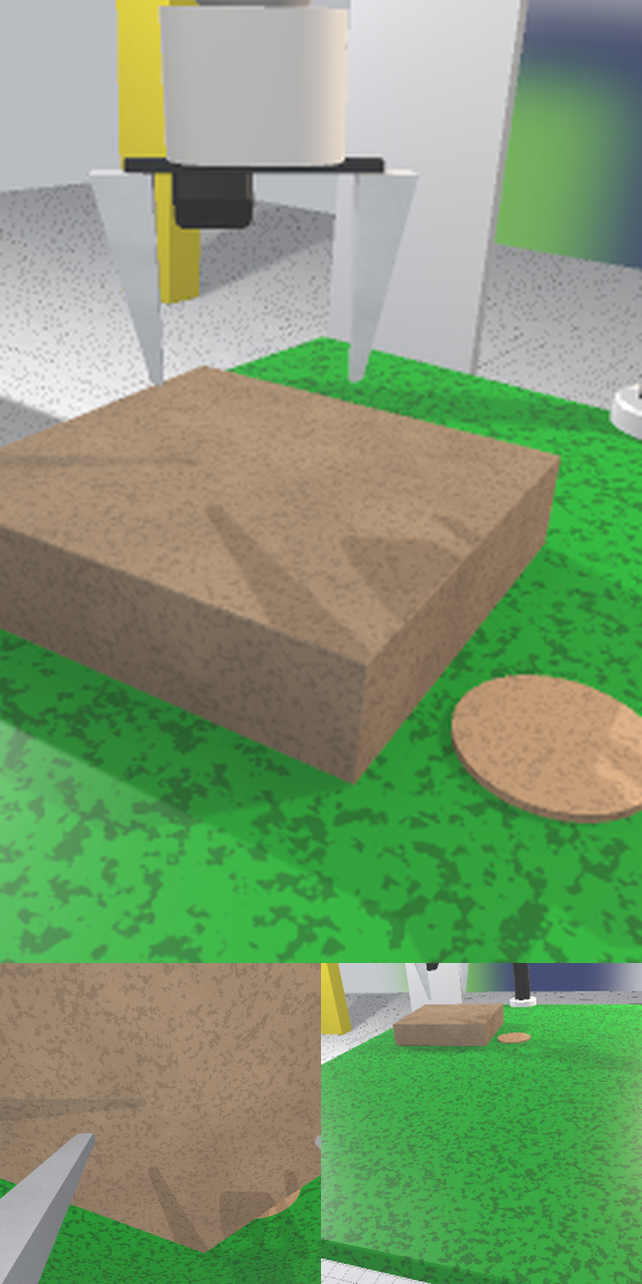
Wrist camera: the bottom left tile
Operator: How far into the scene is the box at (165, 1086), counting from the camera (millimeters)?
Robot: 117
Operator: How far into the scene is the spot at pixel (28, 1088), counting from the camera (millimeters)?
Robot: 114
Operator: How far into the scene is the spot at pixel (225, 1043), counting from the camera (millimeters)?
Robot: 106
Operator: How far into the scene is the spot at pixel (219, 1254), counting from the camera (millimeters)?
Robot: 329
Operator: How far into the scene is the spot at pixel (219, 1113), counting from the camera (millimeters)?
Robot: 128
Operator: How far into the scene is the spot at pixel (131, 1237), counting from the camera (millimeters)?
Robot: 292
